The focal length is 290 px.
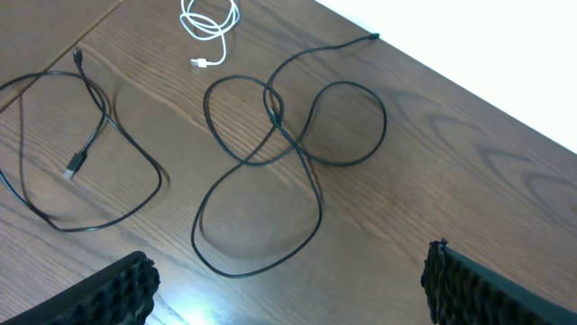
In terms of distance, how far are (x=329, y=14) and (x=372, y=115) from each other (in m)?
0.227

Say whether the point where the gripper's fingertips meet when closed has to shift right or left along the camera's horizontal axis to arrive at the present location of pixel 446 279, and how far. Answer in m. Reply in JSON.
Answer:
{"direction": "right", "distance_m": 0.045}

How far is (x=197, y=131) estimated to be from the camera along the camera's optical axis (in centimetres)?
48.8

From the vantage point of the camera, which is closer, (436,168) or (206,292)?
(206,292)

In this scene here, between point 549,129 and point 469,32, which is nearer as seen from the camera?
point 469,32

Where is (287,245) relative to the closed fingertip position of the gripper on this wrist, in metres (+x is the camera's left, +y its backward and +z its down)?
(0.004, -0.357, 0.093)

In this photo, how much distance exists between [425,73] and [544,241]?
1.182ft

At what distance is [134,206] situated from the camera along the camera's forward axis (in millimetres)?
445

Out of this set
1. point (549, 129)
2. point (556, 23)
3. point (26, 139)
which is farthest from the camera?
point (549, 129)

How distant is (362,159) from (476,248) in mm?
238

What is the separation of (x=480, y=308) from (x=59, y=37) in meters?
0.679

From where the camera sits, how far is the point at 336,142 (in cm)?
50.8

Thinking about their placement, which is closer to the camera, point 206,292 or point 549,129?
point 206,292

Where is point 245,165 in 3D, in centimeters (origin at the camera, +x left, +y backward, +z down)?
(7.3, -48.0, 0.5)

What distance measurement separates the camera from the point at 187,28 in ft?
1.769

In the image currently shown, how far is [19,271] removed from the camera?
15.99 inches

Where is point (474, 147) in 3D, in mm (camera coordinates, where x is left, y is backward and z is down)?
(-338, -533, -28)

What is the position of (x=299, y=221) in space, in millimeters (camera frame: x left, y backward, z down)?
(-14, -464, 93)

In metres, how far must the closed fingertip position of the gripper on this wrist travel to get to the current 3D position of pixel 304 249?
0.372

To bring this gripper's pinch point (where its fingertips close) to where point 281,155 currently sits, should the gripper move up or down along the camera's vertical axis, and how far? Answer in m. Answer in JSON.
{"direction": "up", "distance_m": 0.046}

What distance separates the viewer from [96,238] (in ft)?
1.401

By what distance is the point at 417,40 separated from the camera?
0.539 metres

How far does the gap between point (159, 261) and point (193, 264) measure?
0.164 ft

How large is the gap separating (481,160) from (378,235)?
0.246 m

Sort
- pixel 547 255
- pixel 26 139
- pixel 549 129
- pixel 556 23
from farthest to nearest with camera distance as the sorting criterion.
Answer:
pixel 549 129
pixel 547 255
pixel 26 139
pixel 556 23

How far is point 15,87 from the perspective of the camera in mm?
475

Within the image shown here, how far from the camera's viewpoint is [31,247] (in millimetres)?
415
